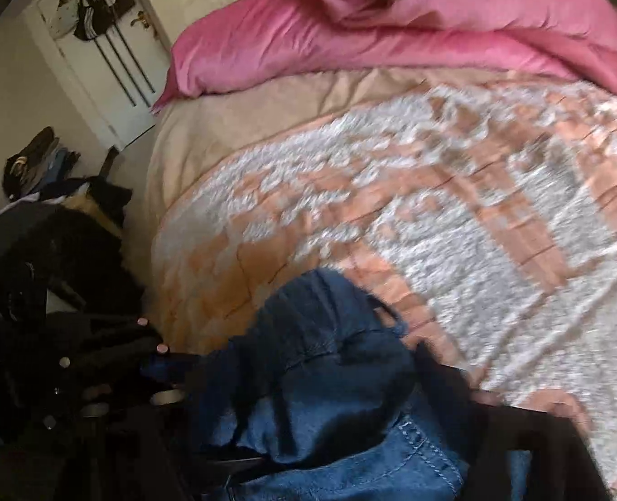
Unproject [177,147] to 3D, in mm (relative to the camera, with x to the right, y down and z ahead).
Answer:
(-180, -143, 332)

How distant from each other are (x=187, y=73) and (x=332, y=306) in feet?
1.522

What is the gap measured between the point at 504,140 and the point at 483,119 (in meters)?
0.029

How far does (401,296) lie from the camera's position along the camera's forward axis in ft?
0.452

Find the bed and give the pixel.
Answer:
[420, 208]

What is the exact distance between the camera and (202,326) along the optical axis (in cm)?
18.0

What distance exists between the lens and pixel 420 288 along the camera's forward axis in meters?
0.137

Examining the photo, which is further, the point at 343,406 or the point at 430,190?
the point at 430,190

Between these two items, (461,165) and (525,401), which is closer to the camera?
(525,401)

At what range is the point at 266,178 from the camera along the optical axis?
0.223 meters

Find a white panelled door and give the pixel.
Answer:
(103, 59)

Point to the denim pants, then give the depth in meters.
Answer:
(330,426), 0.076 meters

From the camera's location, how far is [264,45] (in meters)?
0.323

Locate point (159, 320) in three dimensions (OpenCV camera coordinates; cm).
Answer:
(-13.0, 5.8, 21.1)

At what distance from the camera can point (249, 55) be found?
0.336m

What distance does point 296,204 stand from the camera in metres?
0.196

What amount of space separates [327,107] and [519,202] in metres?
0.226

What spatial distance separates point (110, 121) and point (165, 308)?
280.4cm

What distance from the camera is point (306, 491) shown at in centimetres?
8.0

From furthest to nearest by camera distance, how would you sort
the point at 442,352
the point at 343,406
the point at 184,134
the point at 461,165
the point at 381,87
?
the point at 184,134
the point at 381,87
the point at 461,165
the point at 442,352
the point at 343,406
